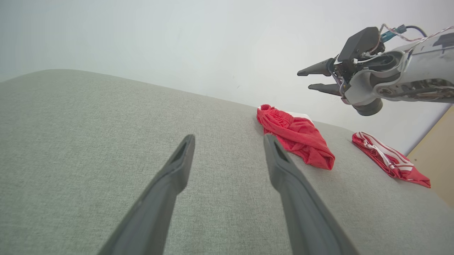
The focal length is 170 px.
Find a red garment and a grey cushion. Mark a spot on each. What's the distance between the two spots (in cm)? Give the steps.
Red garment: at (298, 135), depth ~ 30.7 cm
Grey cushion: at (95, 126), depth ~ 24.2 cm
Gap in the image plane ~ 31.8 cm
Depth gap = 30.7 - 24.2 = 6.5 cm
Total distance = sqrt(gap in the image plane**2 + depth gap**2) = sqrt(31.8**2 + 6.5**2) = 32.5 cm
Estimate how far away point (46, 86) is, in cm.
30.3
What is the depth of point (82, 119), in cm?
24.8
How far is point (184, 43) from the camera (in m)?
0.606
